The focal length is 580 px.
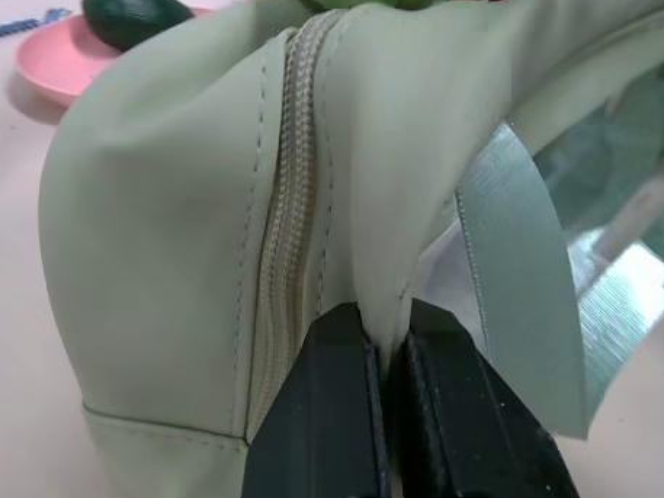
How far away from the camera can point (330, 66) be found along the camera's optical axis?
0.312 ft

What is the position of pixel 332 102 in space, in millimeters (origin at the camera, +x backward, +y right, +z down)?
(-94, 0, -24)

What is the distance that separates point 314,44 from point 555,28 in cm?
4.3

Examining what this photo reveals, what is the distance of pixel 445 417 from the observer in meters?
0.06

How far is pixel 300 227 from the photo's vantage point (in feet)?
0.33

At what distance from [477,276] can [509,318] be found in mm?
14

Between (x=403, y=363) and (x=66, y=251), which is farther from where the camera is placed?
(x=66, y=251)

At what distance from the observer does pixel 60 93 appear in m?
0.39

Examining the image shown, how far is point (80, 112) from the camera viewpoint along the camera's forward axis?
0.11m

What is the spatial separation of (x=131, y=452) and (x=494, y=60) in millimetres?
113

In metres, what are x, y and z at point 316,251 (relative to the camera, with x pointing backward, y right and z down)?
(-0.102, -0.003, 0.001)

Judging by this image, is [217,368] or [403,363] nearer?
[403,363]

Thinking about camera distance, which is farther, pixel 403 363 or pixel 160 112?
pixel 160 112

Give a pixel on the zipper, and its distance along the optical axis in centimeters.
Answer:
(289, 201), 10.0 centimeters

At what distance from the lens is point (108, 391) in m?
0.12

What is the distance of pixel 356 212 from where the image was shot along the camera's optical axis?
0.09 metres

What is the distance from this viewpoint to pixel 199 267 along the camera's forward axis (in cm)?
10.9

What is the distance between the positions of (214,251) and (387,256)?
0.04m
